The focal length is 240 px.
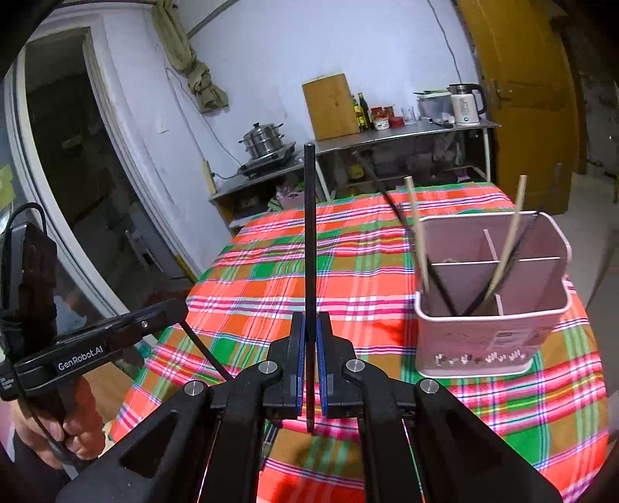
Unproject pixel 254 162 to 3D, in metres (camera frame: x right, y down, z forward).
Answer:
(-0.320, -0.586, 1.331)

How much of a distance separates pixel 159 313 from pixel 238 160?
183.9 cm

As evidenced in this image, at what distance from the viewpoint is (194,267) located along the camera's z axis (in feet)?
4.726

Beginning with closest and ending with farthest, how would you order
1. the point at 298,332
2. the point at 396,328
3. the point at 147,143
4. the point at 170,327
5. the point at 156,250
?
the point at 298,332, the point at 396,328, the point at 170,327, the point at 147,143, the point at 156,250

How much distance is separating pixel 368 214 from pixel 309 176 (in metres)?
0.467

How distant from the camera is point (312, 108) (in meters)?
1.390

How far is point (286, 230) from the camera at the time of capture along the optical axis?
2.000 feet

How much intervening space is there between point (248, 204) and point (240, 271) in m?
1.178

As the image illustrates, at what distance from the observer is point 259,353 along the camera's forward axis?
0.323 meters

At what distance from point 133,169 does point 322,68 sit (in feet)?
4.431

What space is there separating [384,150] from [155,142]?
56.11 inches

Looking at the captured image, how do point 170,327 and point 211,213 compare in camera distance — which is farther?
point 211,213

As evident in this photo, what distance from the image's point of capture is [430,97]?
3.350ft

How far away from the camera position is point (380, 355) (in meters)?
0.258

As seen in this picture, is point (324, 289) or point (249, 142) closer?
point (324, 289)

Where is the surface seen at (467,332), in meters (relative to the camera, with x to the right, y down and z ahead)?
(0.126, 0.057, 0.151)

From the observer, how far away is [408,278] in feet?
1.093

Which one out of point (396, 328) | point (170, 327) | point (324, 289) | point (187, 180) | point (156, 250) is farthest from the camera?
point (156, 250)

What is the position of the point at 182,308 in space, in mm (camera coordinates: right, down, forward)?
(-95, 37, 161)

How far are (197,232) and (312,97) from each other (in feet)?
3.851

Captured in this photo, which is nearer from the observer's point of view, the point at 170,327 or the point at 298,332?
the point at 298,332

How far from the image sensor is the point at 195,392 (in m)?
0.061

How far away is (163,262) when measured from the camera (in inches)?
75.53
